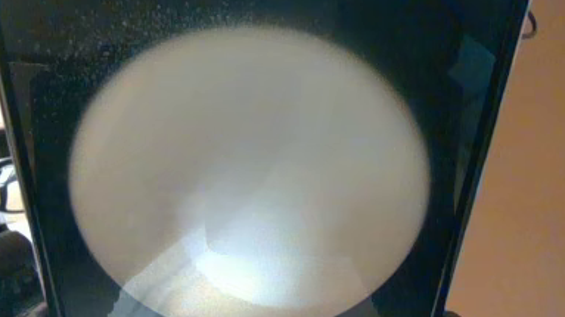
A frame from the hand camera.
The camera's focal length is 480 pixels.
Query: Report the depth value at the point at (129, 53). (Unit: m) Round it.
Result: 0.06 m
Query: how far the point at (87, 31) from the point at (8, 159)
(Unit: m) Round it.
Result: 0.52 m
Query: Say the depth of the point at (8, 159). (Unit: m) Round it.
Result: 0.50 m
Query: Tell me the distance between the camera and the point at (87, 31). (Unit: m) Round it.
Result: 0.06 m
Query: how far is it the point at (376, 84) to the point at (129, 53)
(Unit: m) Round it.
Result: 0.03 m
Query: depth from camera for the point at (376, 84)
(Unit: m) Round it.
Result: 0.07 m
